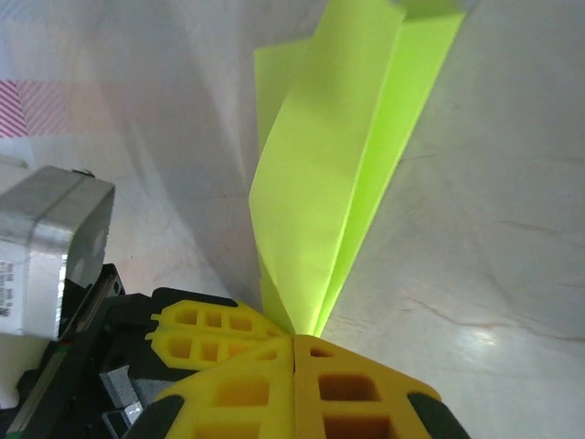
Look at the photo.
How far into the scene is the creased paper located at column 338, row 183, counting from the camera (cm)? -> 11.1 centimetres from the camera.
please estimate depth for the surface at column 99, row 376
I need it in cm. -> It's 12.7 centimetres away.
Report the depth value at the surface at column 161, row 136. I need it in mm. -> Depth: 218 millimetres.
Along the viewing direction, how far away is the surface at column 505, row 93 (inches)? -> 3.3 inches, roughly.
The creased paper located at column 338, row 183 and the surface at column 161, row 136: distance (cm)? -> About 14.7 centimetres apart.
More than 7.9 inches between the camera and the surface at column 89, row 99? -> Yes
